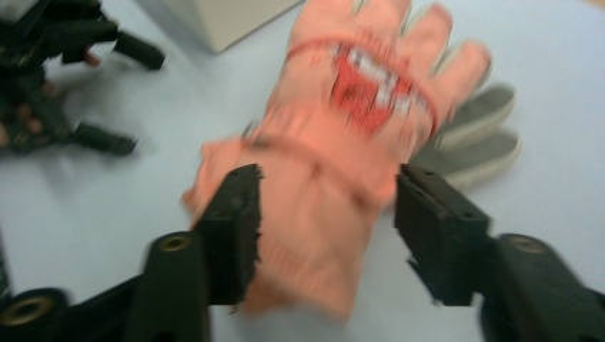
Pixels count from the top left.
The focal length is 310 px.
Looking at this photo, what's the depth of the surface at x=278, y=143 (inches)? 5.9 inches
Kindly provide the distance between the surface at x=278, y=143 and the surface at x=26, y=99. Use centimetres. 19.6 centimetres
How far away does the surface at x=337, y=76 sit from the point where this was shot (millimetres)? 168 millimetres
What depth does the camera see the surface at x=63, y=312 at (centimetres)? 5.3 centimetres
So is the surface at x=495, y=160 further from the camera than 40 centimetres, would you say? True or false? False
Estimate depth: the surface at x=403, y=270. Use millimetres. 191 millimetres
